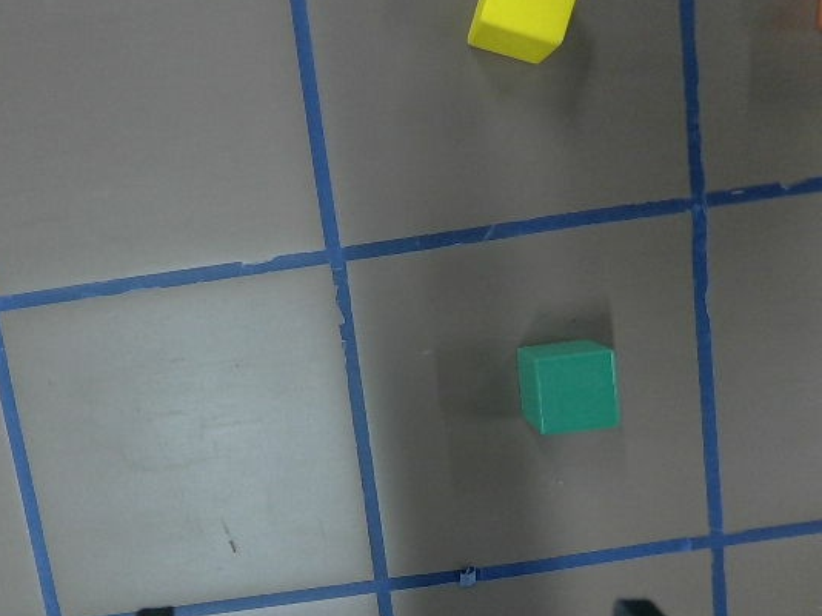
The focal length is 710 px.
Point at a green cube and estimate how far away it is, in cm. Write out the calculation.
Location: (567, 376)
Endpoints: (520, 391), (615, 382)
Size in the image = √((615 - 520)² + (391 - 382)²) = 95 px
Actual size ≈ 6.0 cm
Distance from the camera = focal length · actual size / size in the image = 710 · 6.0 / 95 = 44.8 cm
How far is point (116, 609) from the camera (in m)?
0.519
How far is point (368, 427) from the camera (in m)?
0.496
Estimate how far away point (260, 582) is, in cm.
51.5
